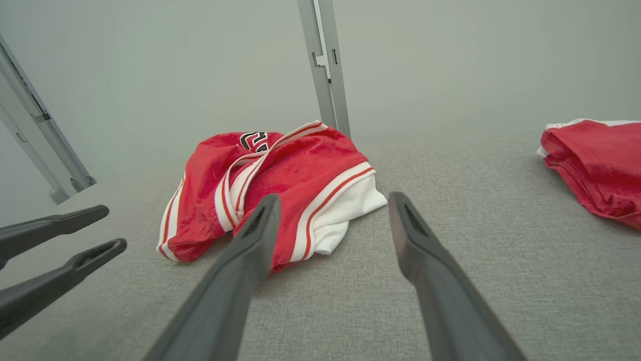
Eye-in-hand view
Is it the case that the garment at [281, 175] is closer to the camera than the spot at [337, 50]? Yep.
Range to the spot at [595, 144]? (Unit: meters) 0.255 m.
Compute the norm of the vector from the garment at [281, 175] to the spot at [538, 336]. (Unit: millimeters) 254 mm.
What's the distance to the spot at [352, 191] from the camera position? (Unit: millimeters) 284 mm.
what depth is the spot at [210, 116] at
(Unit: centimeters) 83.9 cm.
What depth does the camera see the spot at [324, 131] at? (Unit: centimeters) 32.9 cm.
